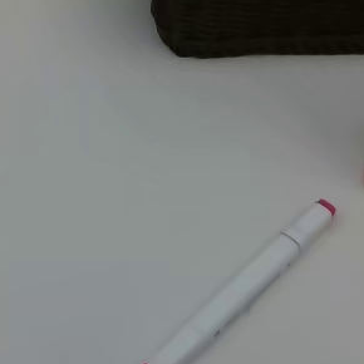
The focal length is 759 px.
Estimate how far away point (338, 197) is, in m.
0.433
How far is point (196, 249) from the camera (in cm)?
41.5
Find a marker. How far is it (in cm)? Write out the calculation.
Pixel: (236, 295)
Endpoints: (226, 283), (248, 306)
Apparent span = √((248 − 226)² + (306 − 283)²) = 32 px
True span ≈ 1.5 cm
Depth = focal length × true span / apparent span = 759 × 1.5 / 32 = 35.6 cm
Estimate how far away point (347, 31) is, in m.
0.478
